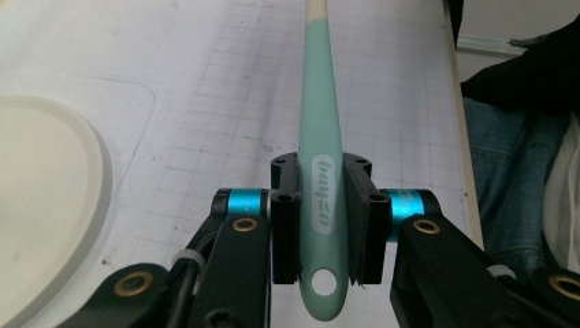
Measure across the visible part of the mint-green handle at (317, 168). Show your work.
Actual size ~ 1.5 cm
Edges: (301, 169), (342, 168)
Size in the image = sqrt((342 - 301)**2 + (169 - 168)**2) = 41 px
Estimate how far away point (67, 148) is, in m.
0.240
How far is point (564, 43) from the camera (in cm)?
30.5
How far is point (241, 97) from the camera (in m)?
0.277
